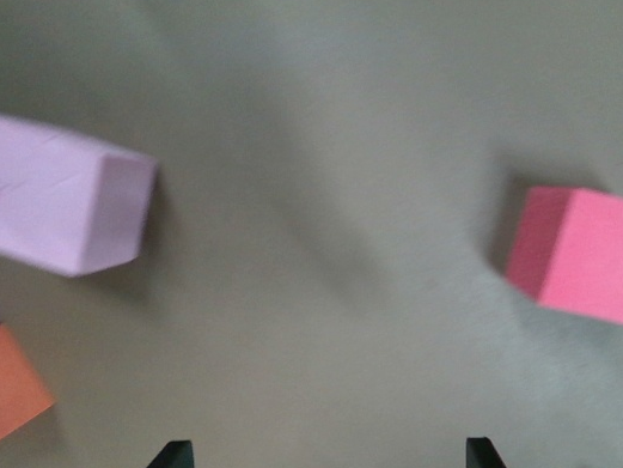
Q1. To lose sight of the orange block seen at 12,394 as quickly as possible by panning, which way should the camera go, left or right?
1) right
2) left
A1. 1

Q2. After turning this image a quarter turn clockwise, is the orange block seen at 12,394 below or above the placed pink foam cube seen at 593,253?
1) below
2) above
A2. 2

Q3. If the robot turned its wrist camera as little as possible so that the placed pink foam cube seen at 593,253 just slipped out of view, would it turn left or right?
1) right
2) left
A3. 2

Q4. To drag a selection box from the center of the orange block seen at 12,394 to the center of the placed pink foam cube seen at 593,253 in top-origin pixel coordinates, would the y displacement be negative or positive?
1) positive
2) negative
A4. 2

